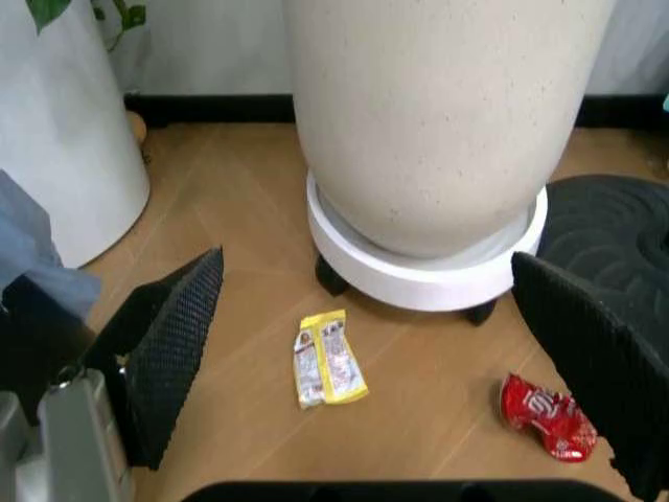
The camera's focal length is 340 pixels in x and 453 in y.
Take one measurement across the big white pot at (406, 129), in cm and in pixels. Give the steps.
Actual size ≈ 36.3 cm
Edge pixels: (298, 129), (572, 129)
Size in pixels = 572 - 298 = 274 px
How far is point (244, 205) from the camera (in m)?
0.819
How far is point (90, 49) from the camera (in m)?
0.618
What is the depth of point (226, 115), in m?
1.020
